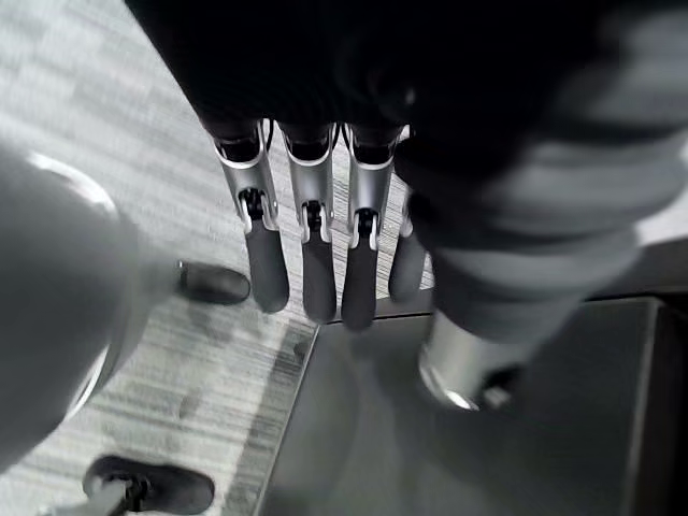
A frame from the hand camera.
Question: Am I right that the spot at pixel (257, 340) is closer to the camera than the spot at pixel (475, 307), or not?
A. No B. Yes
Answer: A.

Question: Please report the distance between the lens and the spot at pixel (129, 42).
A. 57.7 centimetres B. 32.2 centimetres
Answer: A.

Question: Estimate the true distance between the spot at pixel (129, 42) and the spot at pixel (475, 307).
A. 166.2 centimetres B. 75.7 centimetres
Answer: B.

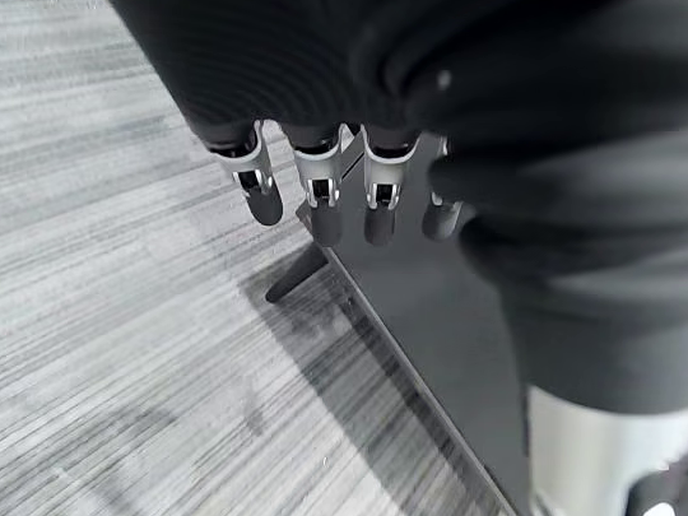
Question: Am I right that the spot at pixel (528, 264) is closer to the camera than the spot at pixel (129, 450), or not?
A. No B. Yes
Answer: B.

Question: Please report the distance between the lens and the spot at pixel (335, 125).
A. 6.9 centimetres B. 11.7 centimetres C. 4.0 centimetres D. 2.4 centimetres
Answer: B.

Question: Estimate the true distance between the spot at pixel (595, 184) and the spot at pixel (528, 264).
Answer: 1.8 centimetres

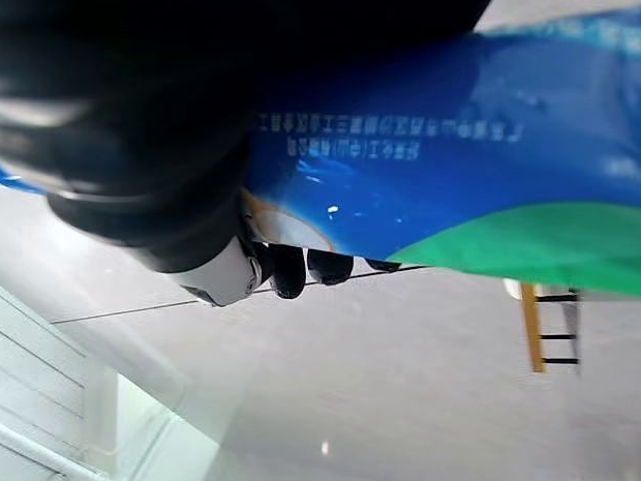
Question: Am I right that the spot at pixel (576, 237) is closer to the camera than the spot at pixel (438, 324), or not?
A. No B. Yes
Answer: B.

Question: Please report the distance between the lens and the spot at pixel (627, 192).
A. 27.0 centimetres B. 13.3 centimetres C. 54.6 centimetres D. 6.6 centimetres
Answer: D.

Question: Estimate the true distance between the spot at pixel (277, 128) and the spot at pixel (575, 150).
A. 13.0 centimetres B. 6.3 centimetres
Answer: B.

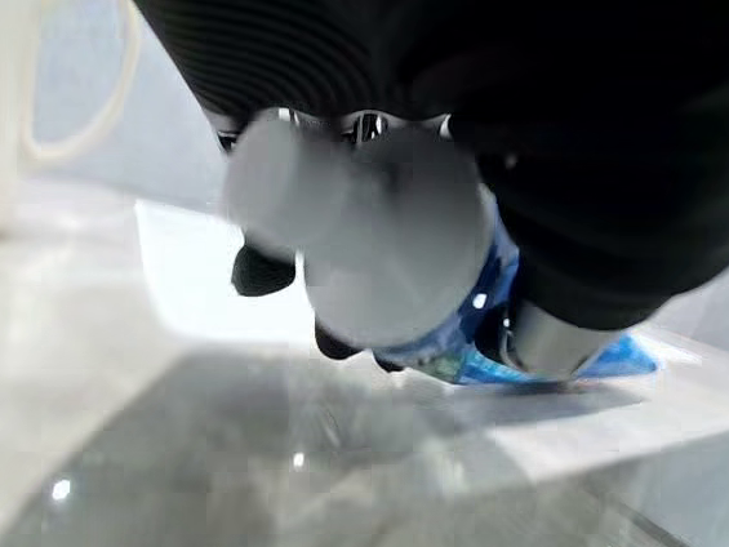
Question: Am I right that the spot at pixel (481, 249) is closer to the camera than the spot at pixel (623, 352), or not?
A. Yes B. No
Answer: A.

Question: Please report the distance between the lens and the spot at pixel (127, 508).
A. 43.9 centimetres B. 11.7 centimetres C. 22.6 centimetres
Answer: B.

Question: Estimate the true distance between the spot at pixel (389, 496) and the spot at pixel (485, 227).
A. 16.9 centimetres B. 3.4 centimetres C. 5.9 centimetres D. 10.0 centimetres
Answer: D.

